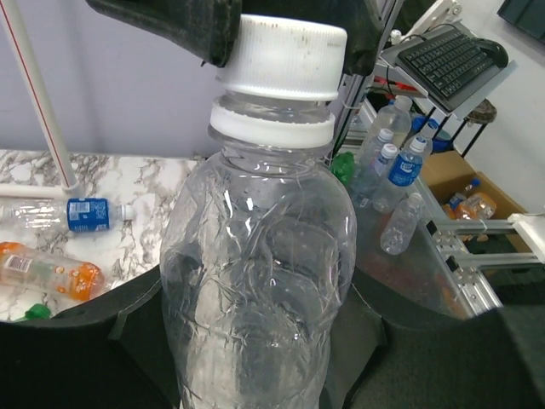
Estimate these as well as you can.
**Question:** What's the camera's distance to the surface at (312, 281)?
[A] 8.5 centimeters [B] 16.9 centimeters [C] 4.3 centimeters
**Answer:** A

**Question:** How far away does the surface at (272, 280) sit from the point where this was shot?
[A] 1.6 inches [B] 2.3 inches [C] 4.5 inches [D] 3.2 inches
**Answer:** D

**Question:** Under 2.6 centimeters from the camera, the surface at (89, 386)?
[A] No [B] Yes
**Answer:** A

